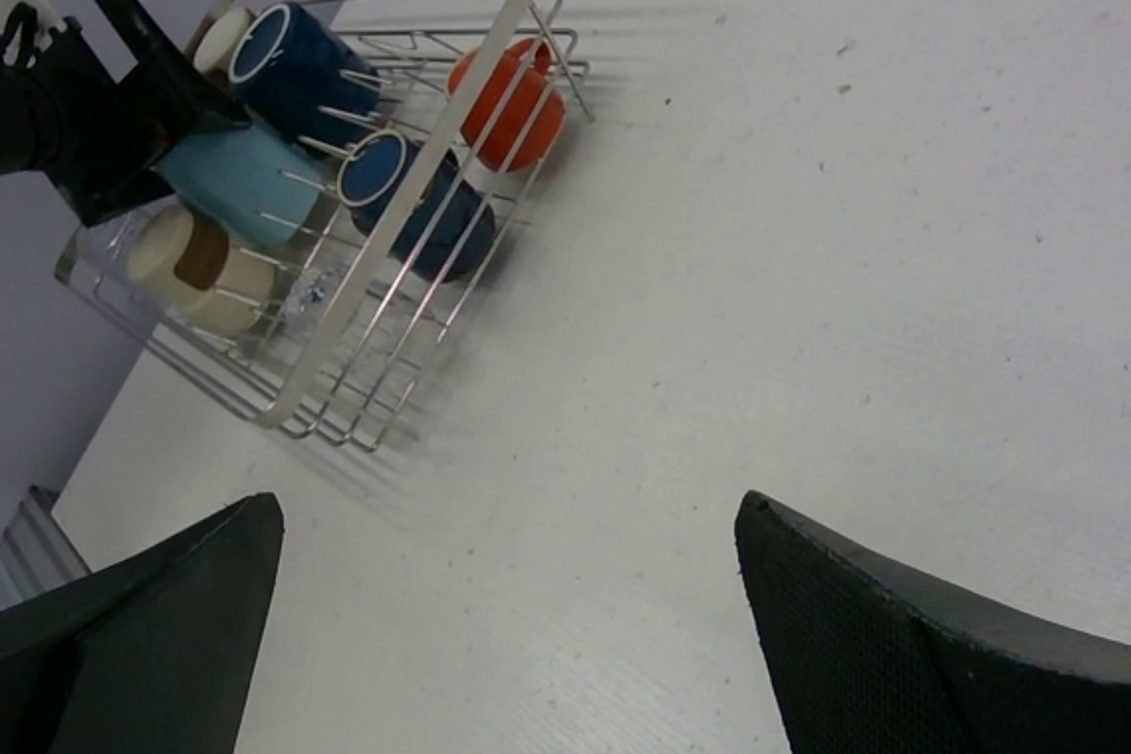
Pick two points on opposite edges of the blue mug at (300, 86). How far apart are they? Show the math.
Actual size ≈ 7.9 cm
Endpoints: (272, 121), (340, 40)
Size in pixels = √((340 - 272)² + (121 - 40)²) = 106 px
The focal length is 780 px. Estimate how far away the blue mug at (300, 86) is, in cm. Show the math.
Depth = focal length · actual size / size in pixels = 780 · 7.9 / 106 = 58.1 cm
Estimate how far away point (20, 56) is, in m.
0.471
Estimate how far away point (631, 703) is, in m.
0.341
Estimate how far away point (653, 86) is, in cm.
47.9
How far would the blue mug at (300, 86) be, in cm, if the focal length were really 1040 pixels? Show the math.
Depth = focal length · actual size / size in pixels = 1040 · 7.9 / 106 = 77.5 cm
